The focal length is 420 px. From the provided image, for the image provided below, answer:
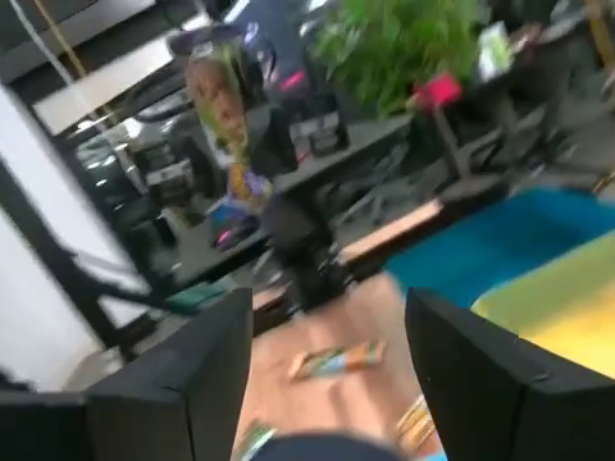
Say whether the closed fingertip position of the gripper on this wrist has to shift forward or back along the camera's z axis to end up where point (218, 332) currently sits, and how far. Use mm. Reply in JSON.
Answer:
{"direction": "back", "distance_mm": 34}

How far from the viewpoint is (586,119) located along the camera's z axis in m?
3.38

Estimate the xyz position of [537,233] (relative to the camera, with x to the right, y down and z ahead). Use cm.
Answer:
(33.9, 0.5, 62.6)

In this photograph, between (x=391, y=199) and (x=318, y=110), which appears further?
(x=391, y=199)

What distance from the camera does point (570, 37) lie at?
2.39 meters

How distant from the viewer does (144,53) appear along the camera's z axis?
3.45 metres

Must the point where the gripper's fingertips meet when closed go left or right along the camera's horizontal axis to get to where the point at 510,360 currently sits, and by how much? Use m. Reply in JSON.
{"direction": "right", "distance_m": 0.026}

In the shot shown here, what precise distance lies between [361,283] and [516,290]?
0.33m

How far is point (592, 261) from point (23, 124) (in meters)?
4.05

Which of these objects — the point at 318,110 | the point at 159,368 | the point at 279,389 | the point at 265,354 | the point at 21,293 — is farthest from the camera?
the point at 21,293

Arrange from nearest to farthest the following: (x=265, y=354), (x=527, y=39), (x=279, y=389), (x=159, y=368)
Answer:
1. (x=159, y=368)
2. (x=279, y=389)
3. (x=265, y=354)
4. (x=527, y=39)

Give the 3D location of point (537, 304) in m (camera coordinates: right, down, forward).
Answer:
(0.246, 0.079, 0.454)

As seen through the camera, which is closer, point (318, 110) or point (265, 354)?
point (318, 110)

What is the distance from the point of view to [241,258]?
3.580 feet

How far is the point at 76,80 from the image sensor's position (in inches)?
134.75

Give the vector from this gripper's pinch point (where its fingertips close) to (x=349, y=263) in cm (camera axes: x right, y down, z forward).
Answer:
(7.4, 4.5, 70.6)

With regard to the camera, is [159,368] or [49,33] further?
[49,33]

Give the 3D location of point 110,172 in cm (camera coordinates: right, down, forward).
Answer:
(-177.1, -52.5, 364.8)

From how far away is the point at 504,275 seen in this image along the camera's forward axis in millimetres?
584

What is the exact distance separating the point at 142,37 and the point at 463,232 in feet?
11.85

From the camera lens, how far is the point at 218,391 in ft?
0.23

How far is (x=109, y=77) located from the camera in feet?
11.34

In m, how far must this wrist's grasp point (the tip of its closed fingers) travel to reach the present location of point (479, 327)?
0.04

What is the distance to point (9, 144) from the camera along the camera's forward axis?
126.89 inches

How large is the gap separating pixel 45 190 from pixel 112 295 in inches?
129.36

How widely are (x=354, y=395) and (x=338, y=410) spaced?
2.7 centimetres

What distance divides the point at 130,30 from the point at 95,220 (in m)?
1.68
